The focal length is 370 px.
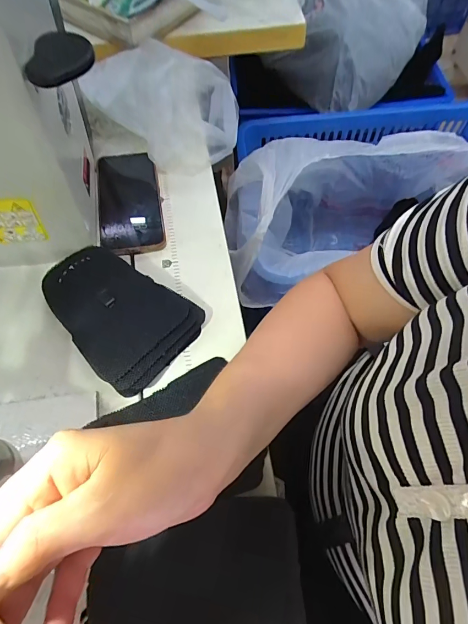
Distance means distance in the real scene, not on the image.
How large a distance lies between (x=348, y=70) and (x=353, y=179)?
26.9cm

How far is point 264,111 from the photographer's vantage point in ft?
3.286

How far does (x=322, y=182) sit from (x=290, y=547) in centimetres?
76.0

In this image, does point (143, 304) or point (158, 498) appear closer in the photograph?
point (158, 498)

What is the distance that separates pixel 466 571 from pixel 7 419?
35.5cm

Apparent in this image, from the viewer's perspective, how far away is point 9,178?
1.028 feet

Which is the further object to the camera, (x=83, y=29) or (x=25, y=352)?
(x=83, y=29)

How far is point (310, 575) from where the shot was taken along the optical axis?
39.3 centimetres

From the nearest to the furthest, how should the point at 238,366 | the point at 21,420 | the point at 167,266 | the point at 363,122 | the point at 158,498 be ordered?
the point at 158,498, the point at 238,366, the point at 21,420, the point at 167,266, the point at 363,122

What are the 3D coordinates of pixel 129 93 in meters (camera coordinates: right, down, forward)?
(-0.129, -0.269, 0.451)

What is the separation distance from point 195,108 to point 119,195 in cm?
17.2

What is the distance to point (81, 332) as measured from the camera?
0.355 metres

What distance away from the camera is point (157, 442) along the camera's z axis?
0.173 meters

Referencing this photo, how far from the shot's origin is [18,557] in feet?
0.476

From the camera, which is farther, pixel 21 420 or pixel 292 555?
pixel 21 420

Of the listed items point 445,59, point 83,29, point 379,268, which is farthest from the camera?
point 445,59

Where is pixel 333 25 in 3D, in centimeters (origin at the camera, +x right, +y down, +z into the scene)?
(22.9, -66.1, 84.4)

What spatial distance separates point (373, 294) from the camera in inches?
10.70

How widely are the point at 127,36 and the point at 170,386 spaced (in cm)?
51.0

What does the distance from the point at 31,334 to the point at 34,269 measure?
79 millimetres

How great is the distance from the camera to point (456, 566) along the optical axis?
7.03 inches

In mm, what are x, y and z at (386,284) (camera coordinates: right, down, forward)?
(108, -20, 260)

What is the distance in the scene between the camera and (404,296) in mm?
253
